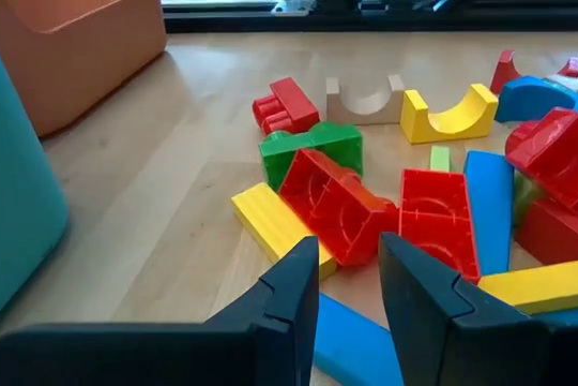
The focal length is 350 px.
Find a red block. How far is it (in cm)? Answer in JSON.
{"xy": [284, 110], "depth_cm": 24.8}
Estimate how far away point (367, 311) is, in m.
0.162
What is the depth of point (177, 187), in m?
0.238
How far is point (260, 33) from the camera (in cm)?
46.1
